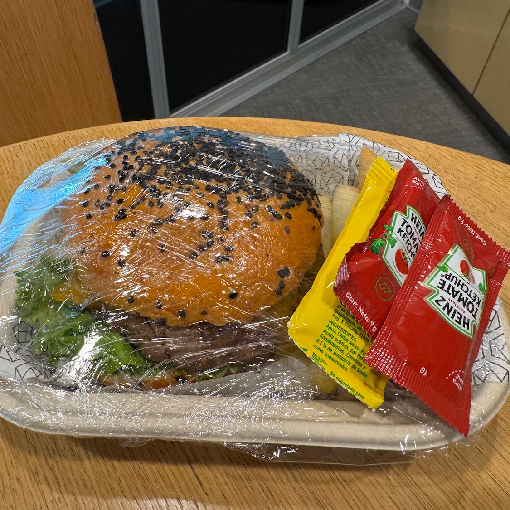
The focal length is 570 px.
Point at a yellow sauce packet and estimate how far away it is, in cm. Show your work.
Pixel: (332, 315)
Edge pixels: (334, 379), (376, 158)
Span in the image = √((376 − 334)² + (379 − 158)²) = 225 px
Real span ≈ 8.4 cm
Distance from the camera = focal length × real span ÷ span in the image = 570 × 8.4 ÷ 225 = 21.3 cm
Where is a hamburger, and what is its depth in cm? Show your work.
Pixel: (177, 257)
Edge pixels: (40, 353), (299, 171)
Span in the image = √((299 − 40)² + (353 − 171)²) = 317 px
Real span ≈ 13.0 cm
Distance from the camera = focal length × real span ÷ span in the image = 570 × 13.0 ÷ 317 = 23.4 cm
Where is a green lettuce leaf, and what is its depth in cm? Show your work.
Pixel: (68, 322)
Edge pixels: (15, 273), (141, 368)
Span in the image = √((141 − 15)² + (368 − 273)²) = 158 px
Real span ≈ 6.6 cm
Distance from the camera = focal length × real span ÷ span in the image = 570 × 6.6 ÷ 158 = 23.8 cm
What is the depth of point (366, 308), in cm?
21.0
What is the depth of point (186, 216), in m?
0.235
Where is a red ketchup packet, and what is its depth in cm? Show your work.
Pixel: (442, 313)
Edge pixels: (424, 401), (464, 213)
Span in the image = √((464 − 424)² + (401 − 213)²) = 192 px
Real span ≈ 7.3 cm
Distance from the camera = focal length × real span ÷ span in the image = 570 × 7.3 ÷ 192 = 21.7 cm
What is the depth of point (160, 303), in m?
0.228
